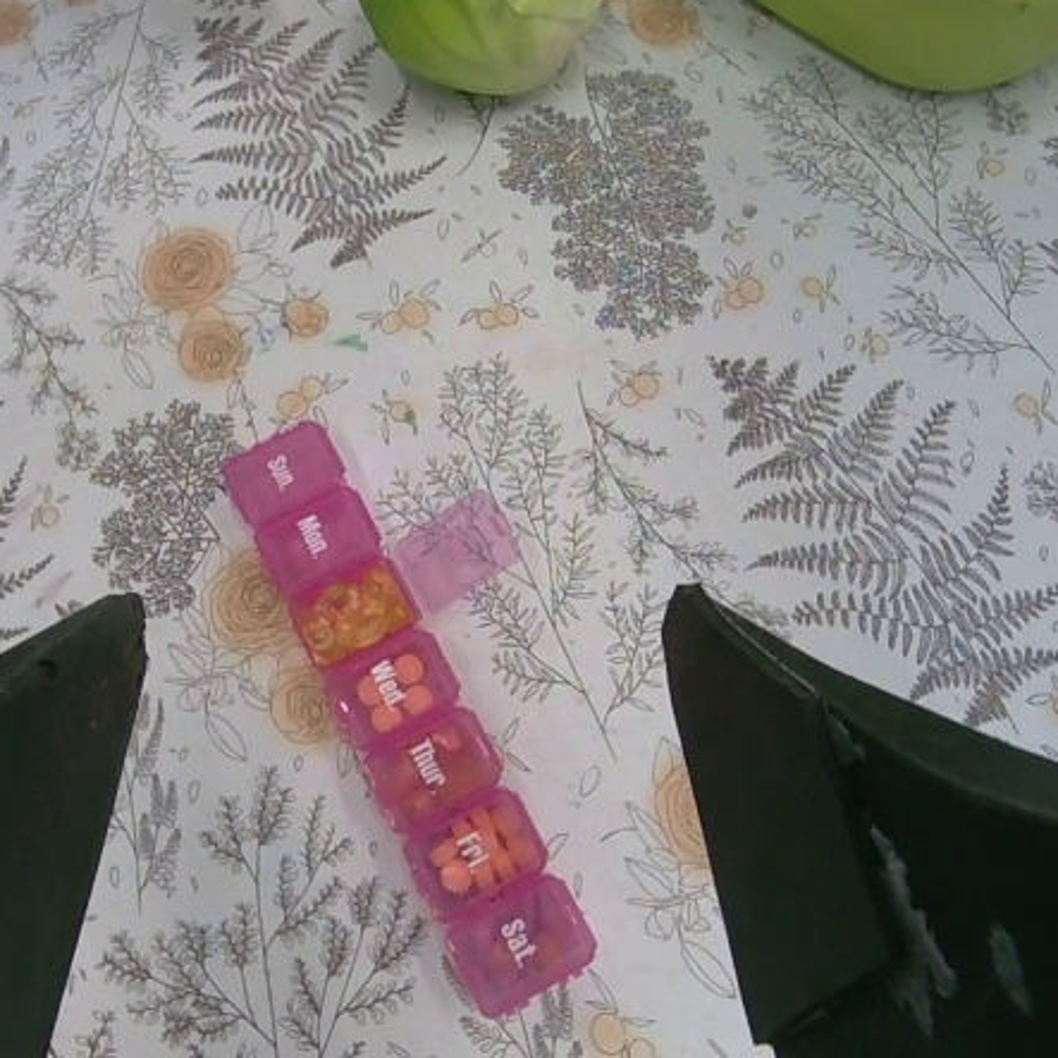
(1) Work out how far the pink pill-box strip is from the camera's viewpoint.
Solution: about 27.5 cm
(2) Give me the range from the camera to the pink pill box at (x=400, y=681).
Solution: about 30.2 cm
(3) Is the pink pill box at (x=400, y=681) small enough across to fit a 1 cm opening? (yes/no)
Solution: no
(4) How long does the pink pill box at (x=400, y=681) measure from end to end?
Solution: about 3.9 cm
